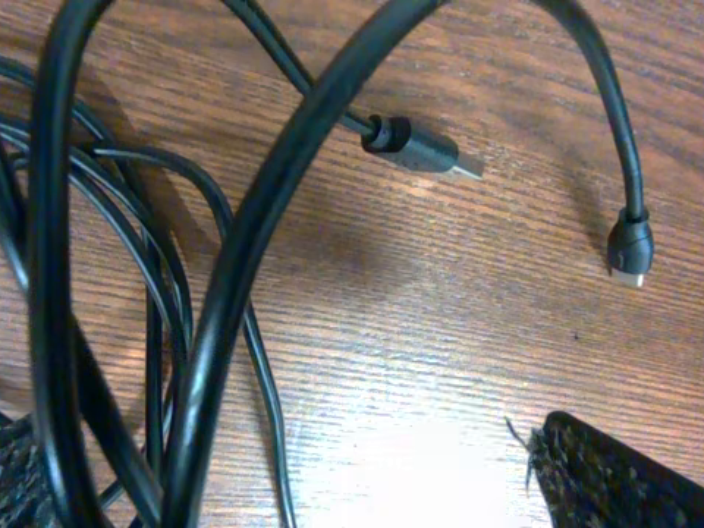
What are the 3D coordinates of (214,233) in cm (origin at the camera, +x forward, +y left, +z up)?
(11.0, 3.2, 0.7)

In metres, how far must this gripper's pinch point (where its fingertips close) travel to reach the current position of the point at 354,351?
0.033

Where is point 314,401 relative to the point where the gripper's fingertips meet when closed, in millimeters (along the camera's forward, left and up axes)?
(29, 2, -2)

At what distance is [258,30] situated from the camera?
0.106 meters

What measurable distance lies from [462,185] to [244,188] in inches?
2.23

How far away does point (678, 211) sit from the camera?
149mm

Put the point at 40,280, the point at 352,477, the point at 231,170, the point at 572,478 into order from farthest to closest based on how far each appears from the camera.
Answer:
the point at 352,477
the point at 231,170
the point at 572,478
the point at 40,280

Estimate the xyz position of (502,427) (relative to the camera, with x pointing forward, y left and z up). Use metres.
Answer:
(0.142, -0.044, -0.048)

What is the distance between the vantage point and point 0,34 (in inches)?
3.61

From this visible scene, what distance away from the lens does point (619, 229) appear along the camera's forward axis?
138 millimetres

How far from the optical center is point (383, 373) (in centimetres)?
12.8

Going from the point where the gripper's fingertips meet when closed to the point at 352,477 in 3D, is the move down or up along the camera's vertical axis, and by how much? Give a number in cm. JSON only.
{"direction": "down", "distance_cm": 2.4}

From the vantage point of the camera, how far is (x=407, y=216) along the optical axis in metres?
0.124

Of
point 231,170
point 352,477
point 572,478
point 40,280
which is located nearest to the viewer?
point 40,280

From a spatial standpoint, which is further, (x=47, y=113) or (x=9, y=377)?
(x=9, y=377)

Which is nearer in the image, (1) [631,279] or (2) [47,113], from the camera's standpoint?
(2) [47,113]

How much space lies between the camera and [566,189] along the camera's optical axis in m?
0.137

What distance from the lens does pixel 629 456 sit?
78mm

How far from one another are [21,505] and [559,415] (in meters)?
0.097

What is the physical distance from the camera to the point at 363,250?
12.1 centimetres

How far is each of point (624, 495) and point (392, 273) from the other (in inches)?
2.64

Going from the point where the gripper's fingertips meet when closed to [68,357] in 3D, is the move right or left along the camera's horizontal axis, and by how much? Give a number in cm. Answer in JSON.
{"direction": "left", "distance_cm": 2.8}

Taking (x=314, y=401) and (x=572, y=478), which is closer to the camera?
(x=572, y=478)

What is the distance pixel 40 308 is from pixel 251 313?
60mm

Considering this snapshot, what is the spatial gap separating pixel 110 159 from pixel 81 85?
17 mm

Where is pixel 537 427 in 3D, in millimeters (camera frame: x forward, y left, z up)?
(146, -55, -49)
